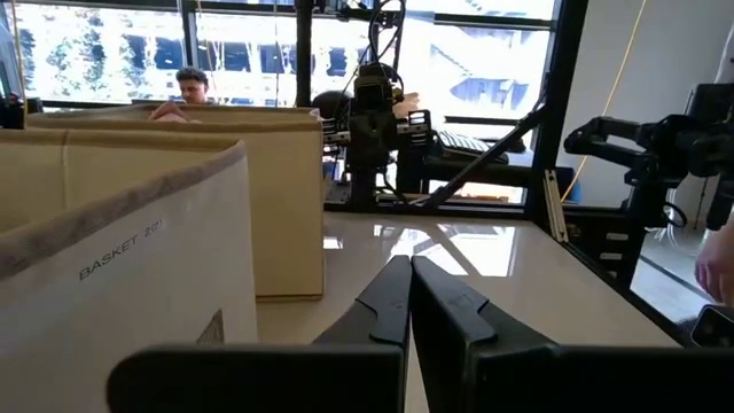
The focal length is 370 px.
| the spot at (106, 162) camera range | 297 millimeters |
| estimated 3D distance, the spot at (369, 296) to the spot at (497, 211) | 732 millimeters |
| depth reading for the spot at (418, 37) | 2867 millimeters |
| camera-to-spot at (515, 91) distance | 3005 millimeters |
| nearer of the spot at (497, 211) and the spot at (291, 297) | the spot at (291, 297) |
